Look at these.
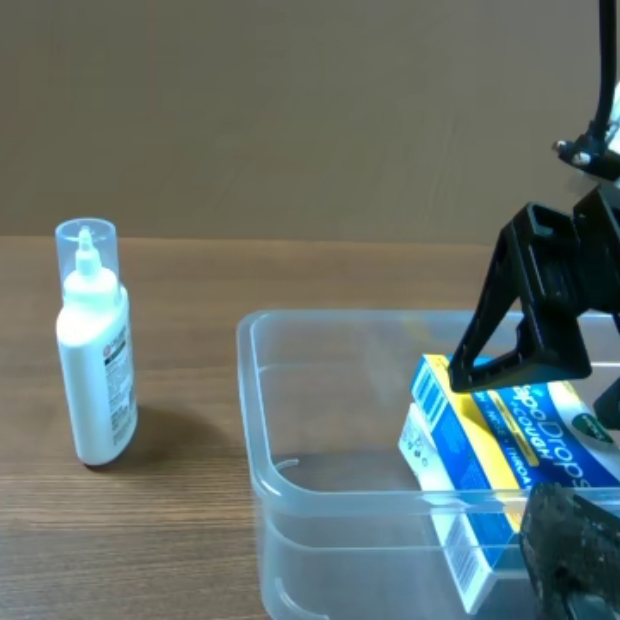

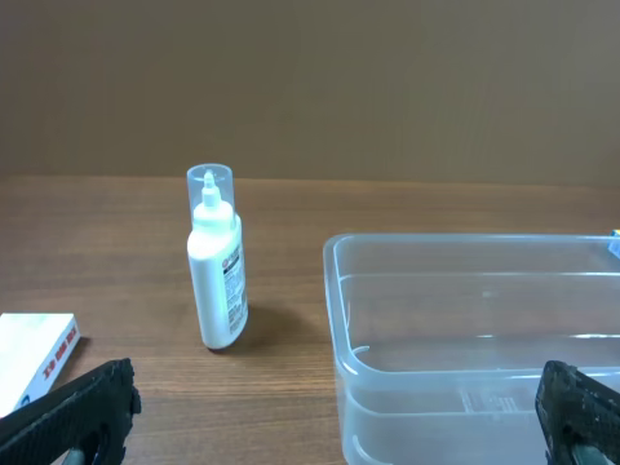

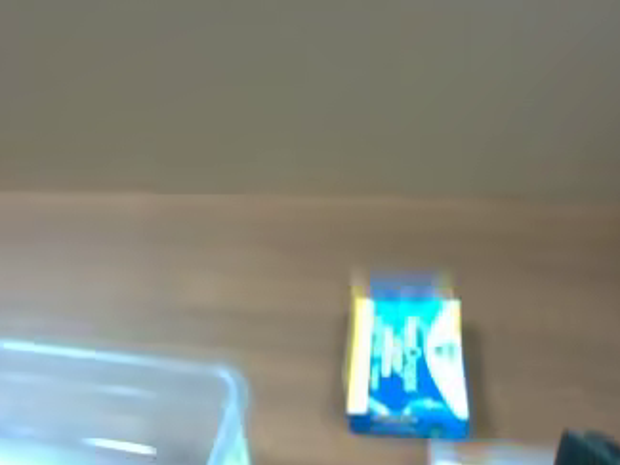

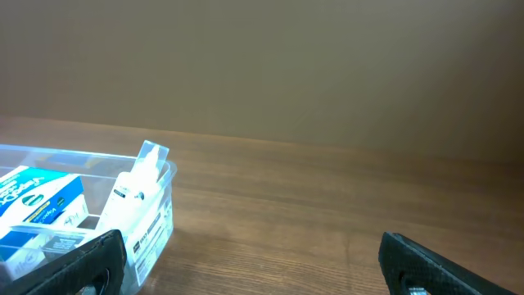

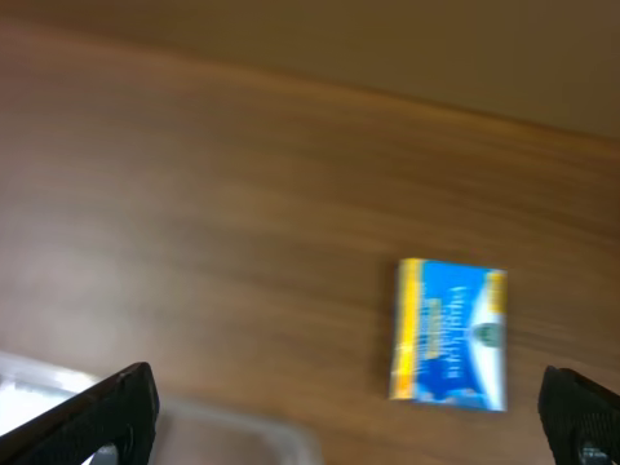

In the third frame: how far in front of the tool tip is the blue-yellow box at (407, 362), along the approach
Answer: 0.307 meters forward.
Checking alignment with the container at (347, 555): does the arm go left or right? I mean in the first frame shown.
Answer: Confirmed: right.
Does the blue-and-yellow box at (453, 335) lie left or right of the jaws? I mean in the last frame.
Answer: That's right.
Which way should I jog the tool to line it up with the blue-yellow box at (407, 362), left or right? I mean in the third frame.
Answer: Right, judging by the image.
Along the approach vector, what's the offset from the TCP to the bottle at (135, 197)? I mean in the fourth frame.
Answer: The bottle at (135, 197) is 0.170 meters ahead.
